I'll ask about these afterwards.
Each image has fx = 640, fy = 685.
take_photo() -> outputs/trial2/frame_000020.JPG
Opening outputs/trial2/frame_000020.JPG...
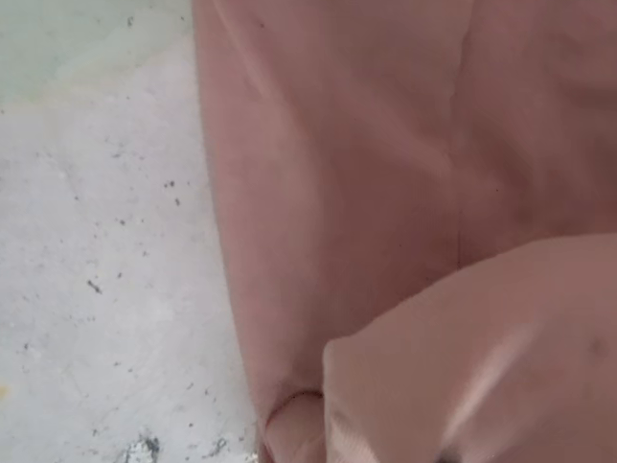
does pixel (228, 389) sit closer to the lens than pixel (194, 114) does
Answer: no
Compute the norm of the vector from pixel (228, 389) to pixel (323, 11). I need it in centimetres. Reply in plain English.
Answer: The direct distance between pixel (228, 389) and pixel (323, 11) works out to 11.8 centimeters.
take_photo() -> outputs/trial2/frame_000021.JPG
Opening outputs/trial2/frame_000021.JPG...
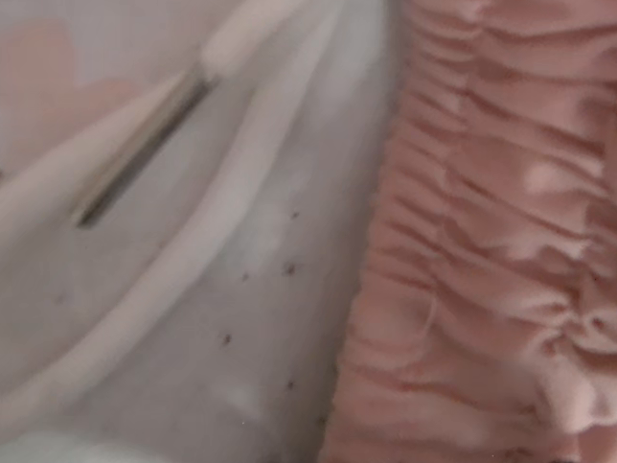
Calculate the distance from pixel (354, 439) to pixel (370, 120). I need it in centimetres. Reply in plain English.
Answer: The distance from pixel (354, 439) to pixel (370, 120) is 4.1 centimeters.
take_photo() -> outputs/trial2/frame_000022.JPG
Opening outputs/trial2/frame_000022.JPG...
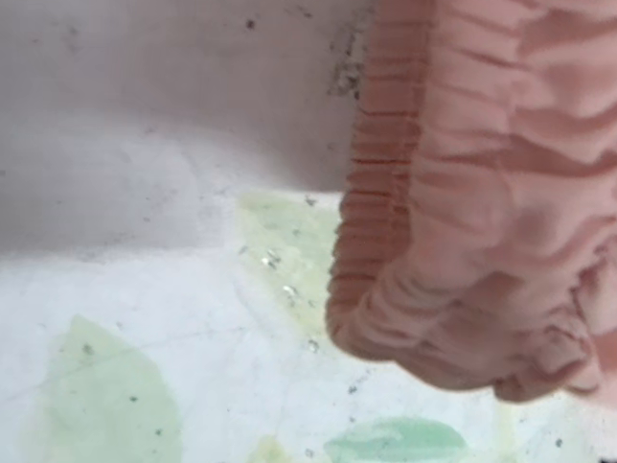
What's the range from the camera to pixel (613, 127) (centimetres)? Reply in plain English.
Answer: The camera's distance to pixel (613, 127) comes out to 7.1 centimeters.
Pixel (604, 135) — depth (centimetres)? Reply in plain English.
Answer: Relative to the camera, pixel (604, 135) sits at a depth of 7.1 centimeters.
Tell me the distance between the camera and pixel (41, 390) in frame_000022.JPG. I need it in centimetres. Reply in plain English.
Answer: The depth of pixel (41, 390) in frame_000022.JPG is 14.1 centimeters.
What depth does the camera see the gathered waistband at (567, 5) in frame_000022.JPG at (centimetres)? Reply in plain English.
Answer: The distance from the camera to the gathered waistband at (567, 5) in frame_000022.JPG is 6.7 centimeters.
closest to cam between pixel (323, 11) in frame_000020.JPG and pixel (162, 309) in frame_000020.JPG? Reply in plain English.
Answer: Looking at pixel (323, 11) in frame_000020.JPG and pixel (162, 309) in frame_000020.JPG, the camera sits closer to pixel (323, 11) in frame_000020.JPG.
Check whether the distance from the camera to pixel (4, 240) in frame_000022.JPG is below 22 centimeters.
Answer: yes
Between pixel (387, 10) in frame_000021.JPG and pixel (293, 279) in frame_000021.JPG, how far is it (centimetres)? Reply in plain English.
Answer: The distance separating pixel (293, 279) in frame_000021.JPG and pixel (387, 10) in frame_000021.JPG is roughly 3.6 centimeters.
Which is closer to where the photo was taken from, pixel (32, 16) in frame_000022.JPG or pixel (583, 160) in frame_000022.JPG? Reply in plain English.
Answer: In the depth comparison of pixel (32, 16) in frame_000022.JPG and pixel (583, 160) in frame_000022.JPG, the closer one is pixel (583, 160) in frame_000022.JPG.
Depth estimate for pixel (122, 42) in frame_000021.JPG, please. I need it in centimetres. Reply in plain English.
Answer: From where the picture was taken, pixel (122, 42) in frame_000021.JPG is about 7.5 centimeters away.
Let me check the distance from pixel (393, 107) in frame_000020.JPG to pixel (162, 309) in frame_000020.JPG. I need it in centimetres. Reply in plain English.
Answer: A straight line from pixel (393, 107) in frame_000020.JPG to pixel (162, 309) in frame_000020.JPG would be 8.5 centimeters long.
